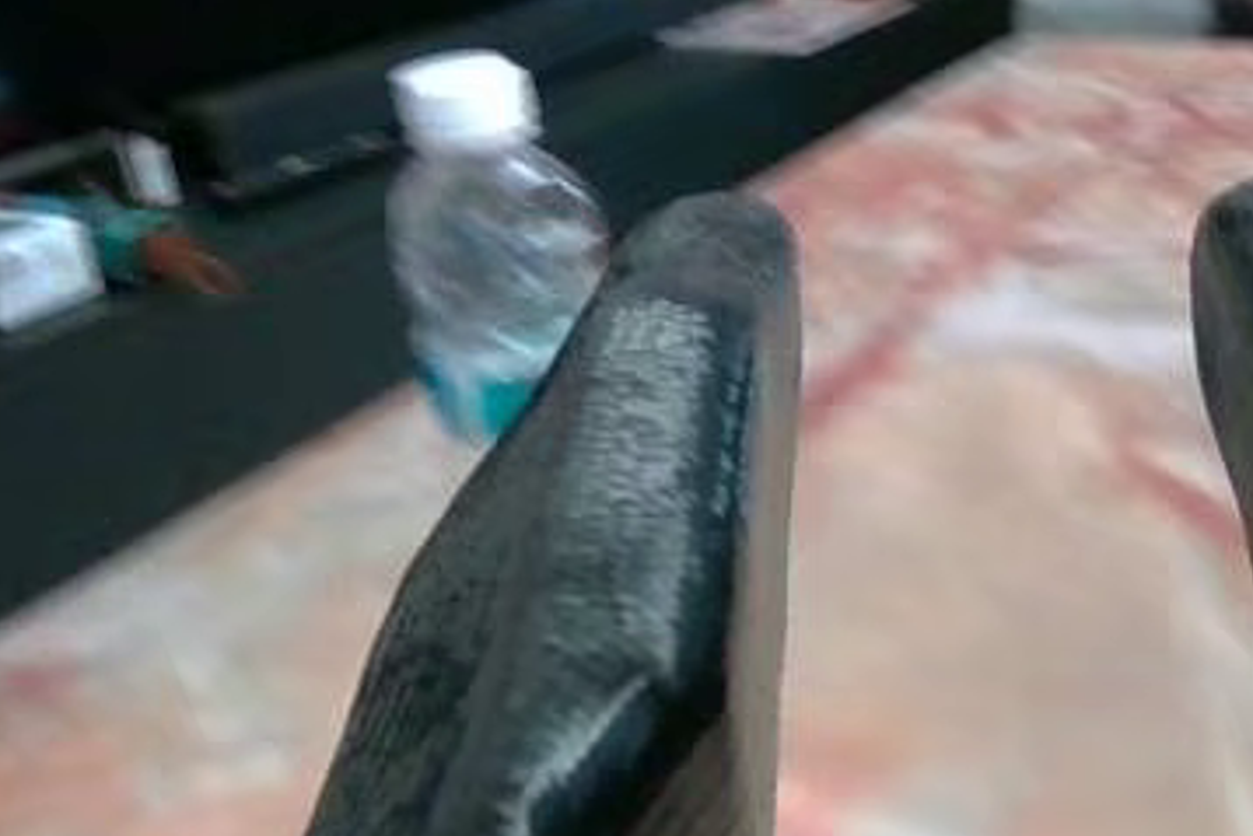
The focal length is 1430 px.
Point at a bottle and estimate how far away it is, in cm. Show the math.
Location: (491, 246)
Edge pixels: (395, 265), (602, 216)
Apparent size = sqrt((602 - 395)^2 + (265 - 216)^2) = 213 px
Physical size: about 5.6 cm
Depth = focal length * physical size / apparent size = 1430 * 5.6 / 213 = 37.6 cm
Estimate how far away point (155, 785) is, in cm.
33.3
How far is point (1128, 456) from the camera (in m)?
0.426
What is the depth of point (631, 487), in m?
0.063
